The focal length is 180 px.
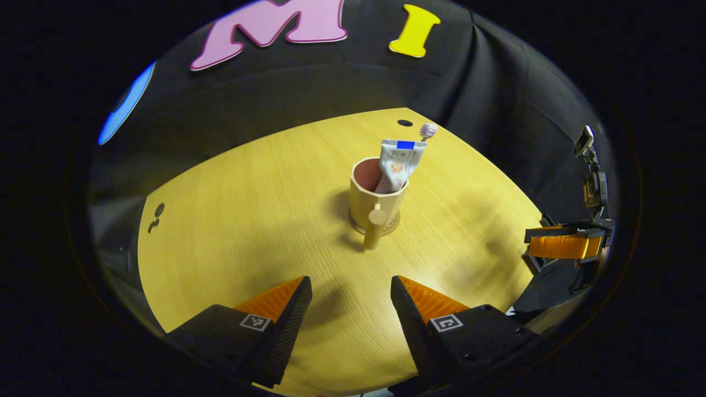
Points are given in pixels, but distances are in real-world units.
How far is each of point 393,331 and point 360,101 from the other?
672 millimetres

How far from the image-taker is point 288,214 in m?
0.311

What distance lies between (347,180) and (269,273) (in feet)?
0.825

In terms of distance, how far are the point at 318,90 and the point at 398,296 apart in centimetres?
53.6

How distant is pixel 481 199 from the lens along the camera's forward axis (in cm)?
34.2

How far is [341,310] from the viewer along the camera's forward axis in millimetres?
210

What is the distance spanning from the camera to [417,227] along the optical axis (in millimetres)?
299

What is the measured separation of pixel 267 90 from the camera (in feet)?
1.058

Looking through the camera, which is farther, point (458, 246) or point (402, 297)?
point (458, 246)

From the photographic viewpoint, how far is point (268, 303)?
0.088 metres

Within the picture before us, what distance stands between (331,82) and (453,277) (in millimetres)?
591

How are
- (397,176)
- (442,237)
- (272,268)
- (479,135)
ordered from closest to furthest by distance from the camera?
(397,176) < (272,268) < (442,237) < (479,135)

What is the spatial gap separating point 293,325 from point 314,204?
26.2cm

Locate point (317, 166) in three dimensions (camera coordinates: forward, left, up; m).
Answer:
(0.390, 0.077, 0.094)

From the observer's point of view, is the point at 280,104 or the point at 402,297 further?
the point at 280,104

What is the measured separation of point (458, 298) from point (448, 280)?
1.64 inches

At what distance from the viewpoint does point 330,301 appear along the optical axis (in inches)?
8.64

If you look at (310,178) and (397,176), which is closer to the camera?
(397,176)

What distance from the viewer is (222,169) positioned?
387 mm

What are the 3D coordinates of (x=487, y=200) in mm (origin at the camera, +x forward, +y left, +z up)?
(339, -332, 6)

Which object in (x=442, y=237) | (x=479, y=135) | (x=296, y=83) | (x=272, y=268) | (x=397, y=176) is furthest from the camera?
(x=479, y=135)

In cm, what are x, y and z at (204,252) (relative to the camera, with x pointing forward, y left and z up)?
(24.7, 29.0, -11.0)

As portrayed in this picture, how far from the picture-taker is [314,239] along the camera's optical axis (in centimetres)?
28.2
